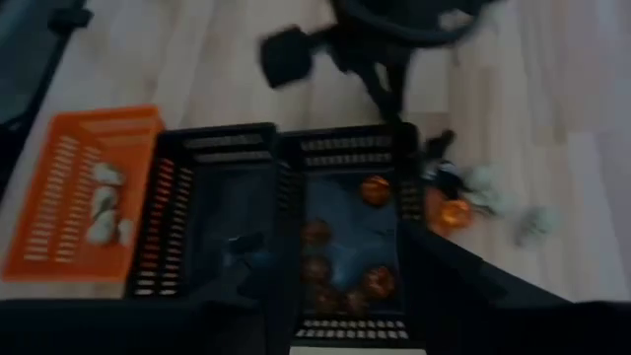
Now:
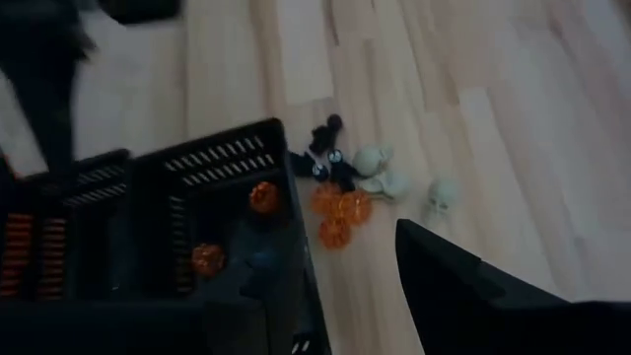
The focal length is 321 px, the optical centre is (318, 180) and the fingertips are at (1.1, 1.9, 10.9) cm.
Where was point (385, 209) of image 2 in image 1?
[482, 221]
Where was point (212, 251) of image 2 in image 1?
[319, 228]
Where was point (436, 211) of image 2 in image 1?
[535, 233]
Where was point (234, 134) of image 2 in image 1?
[373, 130]
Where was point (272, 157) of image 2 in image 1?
[392, 156]
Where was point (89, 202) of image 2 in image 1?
[216, 161]
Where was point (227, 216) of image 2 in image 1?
[335, 199]
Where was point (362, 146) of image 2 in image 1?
[469, 163]
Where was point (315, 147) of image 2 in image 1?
[427, 155]
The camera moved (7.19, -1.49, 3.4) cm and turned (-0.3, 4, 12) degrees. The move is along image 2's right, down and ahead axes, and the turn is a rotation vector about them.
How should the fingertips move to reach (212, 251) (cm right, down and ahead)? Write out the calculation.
Same point in image 1: (319, 228)
Lens distortion: small
Corrected for the turn = (319, 228) rotated by (0.3, -4, -12) degrees = (307, 227)
Shift in x = 307 - 212 = 95 px
Pixels from centre = 307 - 318 = -11 px
Depth = (focal length * move right - pixels from centre * move ahead) / shift = (321 * 7.19 - (-11) * 3.4) / 95 = (2307.99 - (-37.4)) / 95 = 2345.39 / 95 = 24.7 cm
Right of the camera = (x - centre x) * depth / focal length = (212 - 318) * 24.7 / 321 = -8.2 cm
Down from the camera = (y - centre y) * depth / focal length = (251 - 180) * 24.7 / 321 = 5.5 cm
From the fingertips = (right, down, depth) - fingertips = (-8.2, 5.5, 24.7) - (1.1, 1.9, 10.9) = (-9.3, 3.6, 13.8) cm
Between the fingers? no
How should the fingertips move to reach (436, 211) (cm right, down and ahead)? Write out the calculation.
Same point in image 1: (535, 233)
Lens distortion: small
Corrected for the turn = (535, 233) rotated by (0.3, -4, -12) degrees = (510, 187)
Shift in x = 510 - 436 = 74 px
Pixels from centre = 510 - 318 = 192 px
Depth = (focal length * move right - pixels from centre * move ahead) / shift = (321 * 7.19 - 192 * 3.4) / 74 = (2307.99 - 652.8) / 74 = 1655.19 / 74 = 22.4 cm
Right of the camera = (x - centre x) * depth / focal length = (436 - 318) * 22.4 / 321 = 8.2 cm
Down from the camera = (y - centre y) * depth / focal length = (211 - 180) * 22.4 / 321 = 2.2 cm
From the fingertips = (right, down, depth) - fingertips = (8.2, 2.2, 22.4) - (1.1, 1.9, 10.9) = (7.1, 0.3, 11.5) cm
Between the fingers? no
